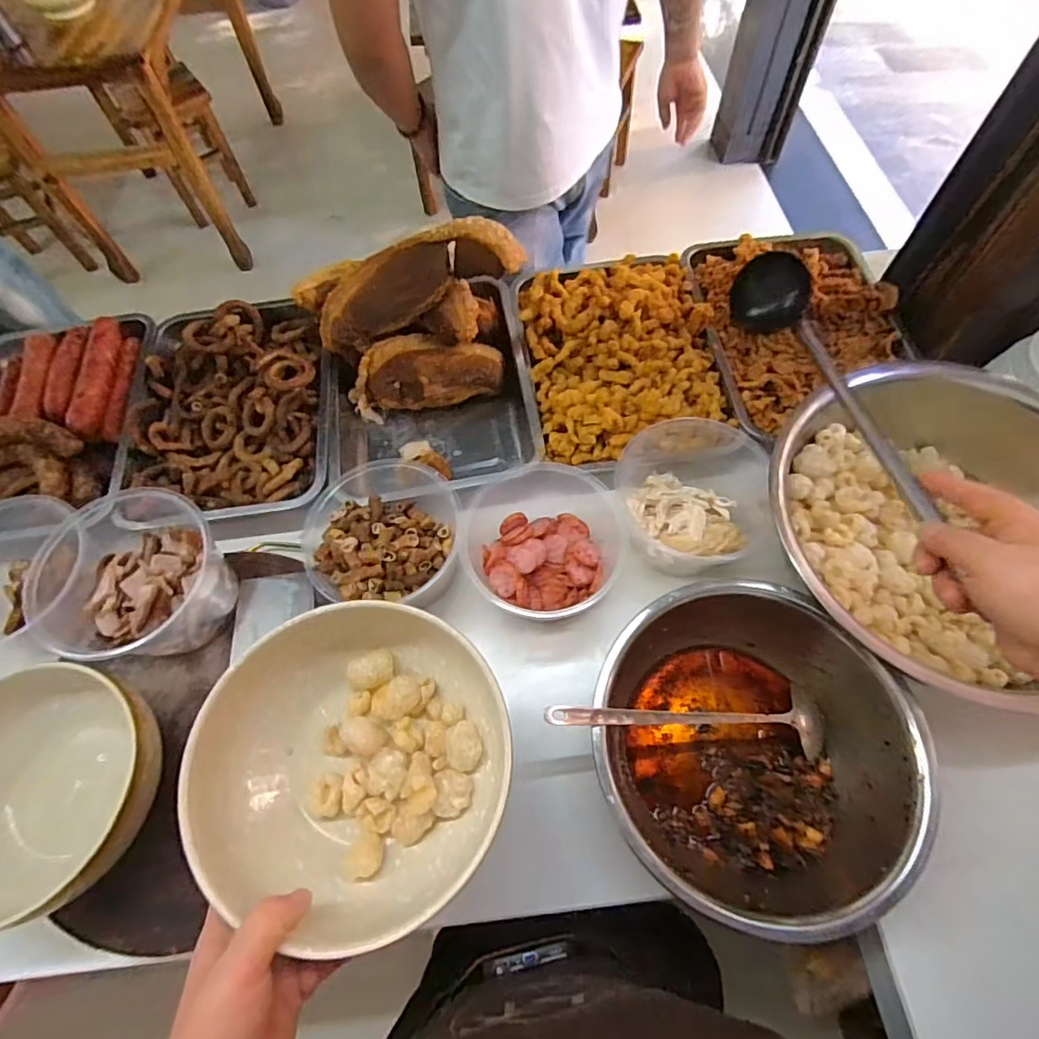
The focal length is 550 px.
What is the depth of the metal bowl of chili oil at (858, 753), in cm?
50.3
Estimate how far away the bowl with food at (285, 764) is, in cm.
37.6
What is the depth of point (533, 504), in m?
0.54
